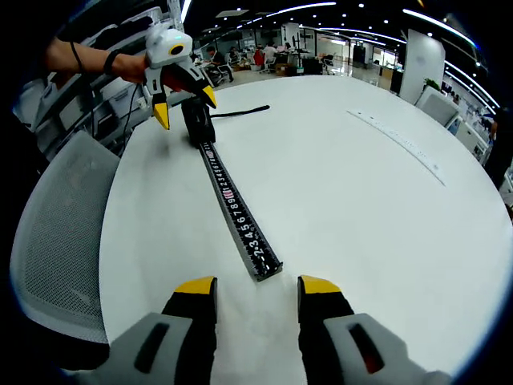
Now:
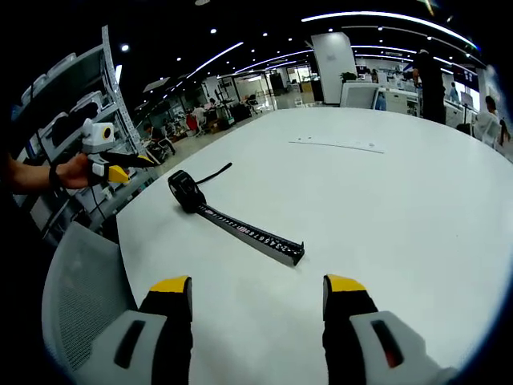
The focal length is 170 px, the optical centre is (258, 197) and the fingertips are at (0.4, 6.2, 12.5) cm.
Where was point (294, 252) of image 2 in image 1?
[266, 265]
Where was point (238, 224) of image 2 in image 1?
[228, 185]
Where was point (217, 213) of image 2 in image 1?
[216, 159]
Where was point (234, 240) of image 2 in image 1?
[215, 201]
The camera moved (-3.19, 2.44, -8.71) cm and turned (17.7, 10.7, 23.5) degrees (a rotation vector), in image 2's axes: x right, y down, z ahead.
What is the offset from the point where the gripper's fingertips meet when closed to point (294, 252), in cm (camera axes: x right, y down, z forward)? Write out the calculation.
In image 1: (266, 265)
Lens distortion: small
Corrected for the turn = (266, 265) rotated by (-17.7, -10.7, -23.5) degrees = (277, 330)
Shift in y = 330 - 252 = 78 px
Pixels from centre = 330 - 197 = 133 px
Depth = (focal length * move down - pixels from centre * move ahead) / shift = (170 * 2.44 - 133 * (-8.71)) / 78 = (414.8 - (-1158.43)) / 78 = 1573.23 / 78 = 20.2 cm
Right of the camera ~ 4.5 cm
Down from the camera ~ 6.8 cm
From the fingertips = (right, down, depth) - fingertips = (4.5, 6.8, 20.2) - (0.4, 6.2, 12.5) = (4.1, 0.6, 7.7) cm
If I closed now, would that point be between the fingertips? no
